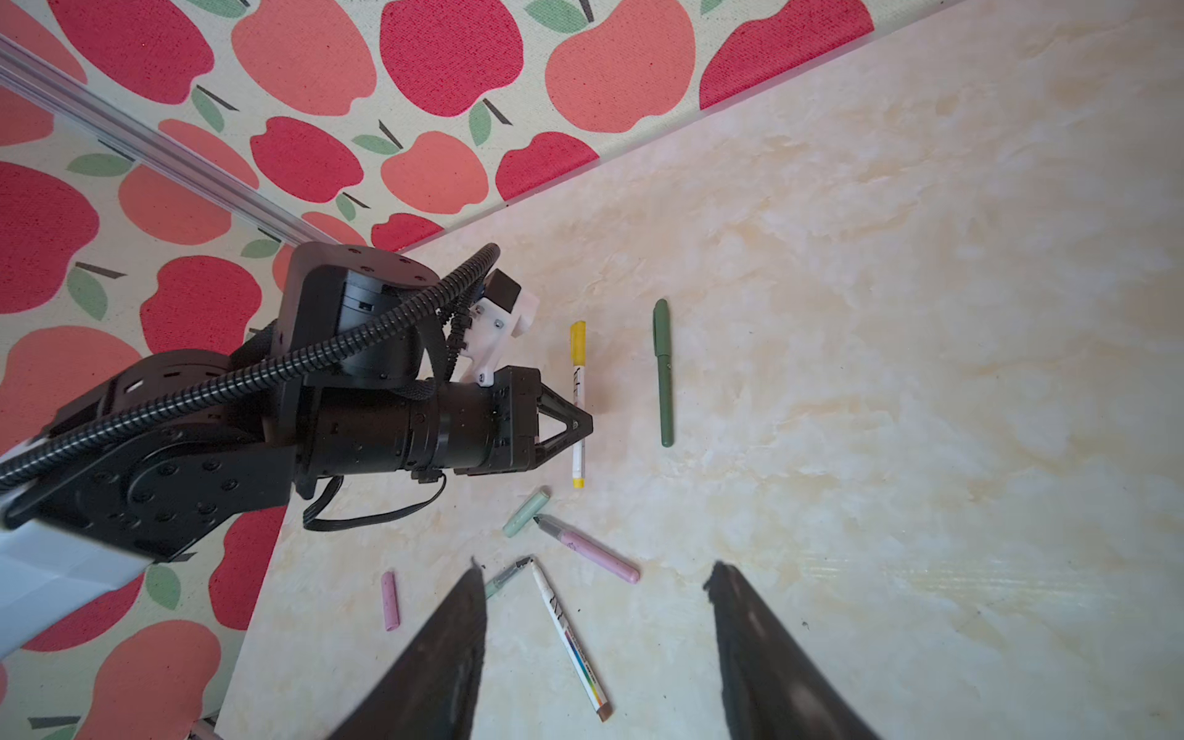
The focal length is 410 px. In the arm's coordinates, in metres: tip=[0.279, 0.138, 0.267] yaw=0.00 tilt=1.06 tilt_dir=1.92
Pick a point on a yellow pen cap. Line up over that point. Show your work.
Yellow pen cap: at (577, 327)
Where the gripper would land: (787, 586)
Offset right in the picture ≈ -0.148 m
Offset up in the picture ≈ 0.221 m
Picture right, in the arm's axes = (cos(yaw), sin(yaw)) = (cos(0.00), sin(0.00)) = (1.000, 0.000)
Picture up, in the arm's axes = (-sin(yaw), cos(yaw)) = (0.000, 1.000)
Move = offset right * picture right + offset up * picture up = -0.148 * (1.000, 0.000) + 0.221 * (0.000, 1.000) = (-0.148, 0.221) m
Goal = tip + move = (0.279, 0.138) + (-0.148, 0.221) = (0.131, 0.359) m
Distance to move = sqrt((-0.148)^2 + 0.221^2) = 0.266 m
Lined up already (within 0.02 m)? 0.266 >= 0.02, so no
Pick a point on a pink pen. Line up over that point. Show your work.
Pink pen: at (577, 543)
Where the gripper would land: (787, 586)
Offset right in the picture ≈ -0.170 m
Offset up in the picture ≈ 0.033 m
Picture right, in the arm's axes = (cos(yaw), sin(yaw)) = (cos(0.00), sin(0.00)) = (1.000, 0.000)
Picture up, in the arm's axes = (-sin(yaw), cos(yaw)) = (0.000, 1.000)
Move = offset right * picture right + offset up * picture up = -0.170 * (1.000, 0.000) + 0.033 * (0.000, 1.000) = (-0.170, 0.033) m
Goal = tip + move = (0.279, 0.138) + (-0.170, 0.033) = (0.109, 0.171) m
Distance to move = sqrt((-0.170)^2 + 0.033^2) = 0.173 m
Lined up already (within 0.02 m)? 0.173 >= 0.02, so no
